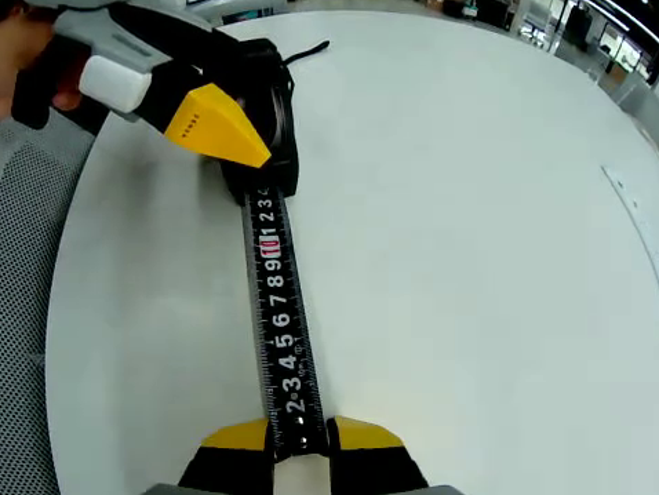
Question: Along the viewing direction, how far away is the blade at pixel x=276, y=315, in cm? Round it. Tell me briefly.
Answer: The depth of the blade at pixel x=276, y=315 is 13 cm.

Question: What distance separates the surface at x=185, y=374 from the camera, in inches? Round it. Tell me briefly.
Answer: The surface at x=185, y=374 has a depth from the camera of 5 in.

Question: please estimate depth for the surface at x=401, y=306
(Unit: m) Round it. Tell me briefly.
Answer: The depth of the surface at x=401, y=306 is 0.15 m.

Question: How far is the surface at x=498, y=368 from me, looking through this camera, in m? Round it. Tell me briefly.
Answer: The surface at x=498, y=368 has a depth from the camera of 0.13 m.

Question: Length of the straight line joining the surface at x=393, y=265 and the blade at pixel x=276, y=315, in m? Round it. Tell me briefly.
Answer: The 3D distance between the surface at x=393, y=265 and the blade at pixel x=276, y=315 comes to 0.07 m.

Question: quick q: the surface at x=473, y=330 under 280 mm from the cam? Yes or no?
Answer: yes

